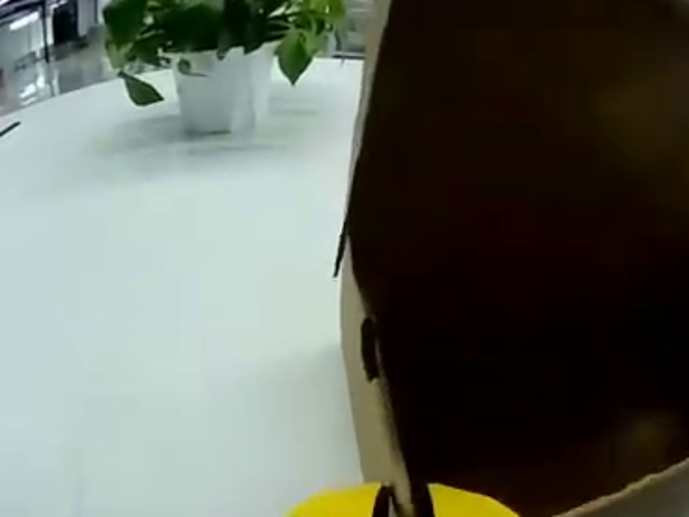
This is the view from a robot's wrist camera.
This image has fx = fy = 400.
The depth of the point at (663, 189) is 7 inches.
Looking through the camera, the point at (686, 163) is about 7 inches away.
The distance from the camera to the point at (133, 389) comes out to 9 inches.
Seen from the camera, of the point at (103, 391) and the point at (286, 476) the further one is the point at (103, 391).
